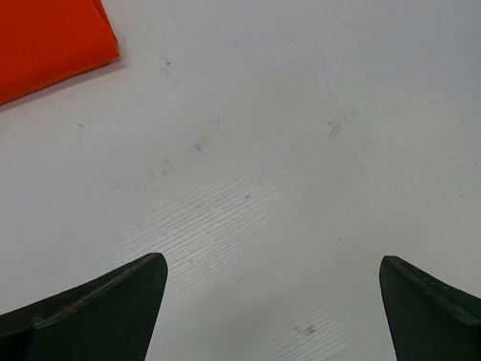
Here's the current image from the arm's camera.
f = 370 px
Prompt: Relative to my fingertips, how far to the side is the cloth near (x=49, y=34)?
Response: About 18.9 centimeters left.

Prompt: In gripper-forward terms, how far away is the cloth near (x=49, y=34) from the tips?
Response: It's 22.6 centimeters.

